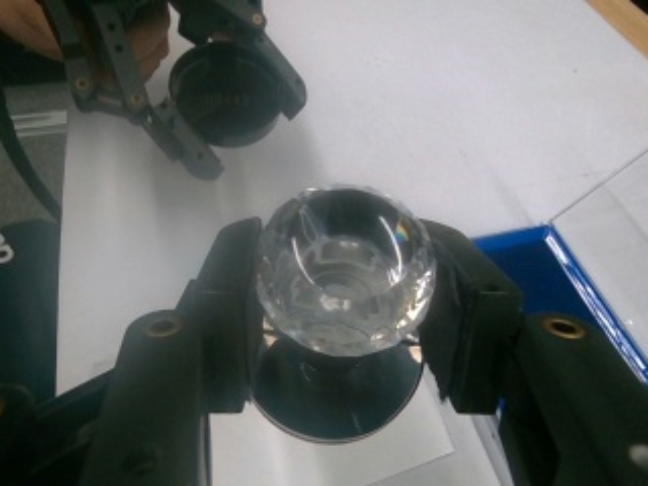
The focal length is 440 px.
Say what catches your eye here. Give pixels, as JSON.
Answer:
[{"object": "clear faceted knob", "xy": [345, 270]}]

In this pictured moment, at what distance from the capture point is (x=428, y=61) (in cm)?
37.1

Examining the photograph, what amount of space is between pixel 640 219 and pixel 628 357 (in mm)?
122

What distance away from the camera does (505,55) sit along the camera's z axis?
0.391 m

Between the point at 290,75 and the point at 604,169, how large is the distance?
9.70 inches

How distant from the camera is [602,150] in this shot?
33.7cm

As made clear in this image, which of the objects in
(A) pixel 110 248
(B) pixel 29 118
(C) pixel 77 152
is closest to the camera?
(A) pixel 110 248

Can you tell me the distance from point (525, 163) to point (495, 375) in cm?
27.6

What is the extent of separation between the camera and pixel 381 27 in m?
0.391

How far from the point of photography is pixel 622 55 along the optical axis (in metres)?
0.415

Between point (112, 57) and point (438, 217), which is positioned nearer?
point (112, 57)

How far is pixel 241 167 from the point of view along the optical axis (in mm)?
282

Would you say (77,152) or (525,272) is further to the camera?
(77,152)

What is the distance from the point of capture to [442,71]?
1.202 feet

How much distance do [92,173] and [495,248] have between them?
0.245 metres

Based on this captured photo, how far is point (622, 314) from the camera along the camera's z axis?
25.8cm

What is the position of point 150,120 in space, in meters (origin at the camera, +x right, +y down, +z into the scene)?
(-0.077, -0.055, 0.191)

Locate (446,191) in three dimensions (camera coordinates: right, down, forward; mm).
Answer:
(80, -34, 293)
